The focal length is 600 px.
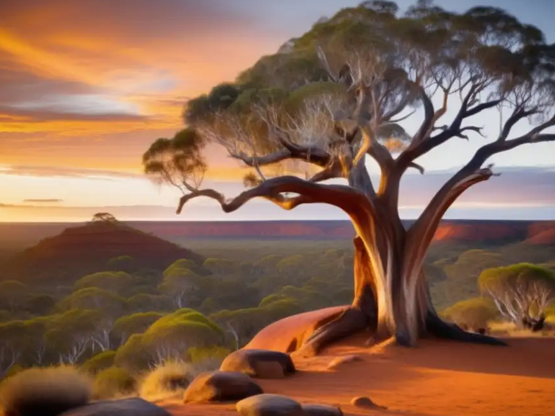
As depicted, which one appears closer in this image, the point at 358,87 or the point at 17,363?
the point at 358,87

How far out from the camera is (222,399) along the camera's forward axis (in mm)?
7903

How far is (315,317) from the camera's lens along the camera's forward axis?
17.1 m

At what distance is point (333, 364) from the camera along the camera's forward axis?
39.2 feet

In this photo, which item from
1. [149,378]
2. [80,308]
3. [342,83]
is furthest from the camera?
[80,308]

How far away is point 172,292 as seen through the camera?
47.3 m

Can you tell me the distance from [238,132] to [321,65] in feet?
9.05

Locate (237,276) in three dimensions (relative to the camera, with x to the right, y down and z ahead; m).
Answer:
(-4.20, 7.20, 62.97)

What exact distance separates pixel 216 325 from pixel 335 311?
46.6 ft

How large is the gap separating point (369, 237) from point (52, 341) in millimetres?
22173

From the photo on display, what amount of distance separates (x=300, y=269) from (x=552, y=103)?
51.5 m

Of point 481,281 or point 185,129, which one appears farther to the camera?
point 481,281

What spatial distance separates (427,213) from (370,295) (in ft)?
8.86

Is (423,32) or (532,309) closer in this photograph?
(423,32)

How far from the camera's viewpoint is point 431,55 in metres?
14.7

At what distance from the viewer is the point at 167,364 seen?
12.3 m

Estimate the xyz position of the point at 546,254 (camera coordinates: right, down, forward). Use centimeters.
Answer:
(2856, 498, 6351)

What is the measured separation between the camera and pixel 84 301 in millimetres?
39848

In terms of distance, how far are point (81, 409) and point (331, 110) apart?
365 inches

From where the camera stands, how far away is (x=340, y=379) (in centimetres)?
1058

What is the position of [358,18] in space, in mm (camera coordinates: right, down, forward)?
(2050, -4758, 15268)

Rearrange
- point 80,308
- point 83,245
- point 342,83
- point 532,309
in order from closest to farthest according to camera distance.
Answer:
1. point 342,83
2. point 532,309
3. point 80,308
4. point 83,245

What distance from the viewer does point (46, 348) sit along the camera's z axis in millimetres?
31779
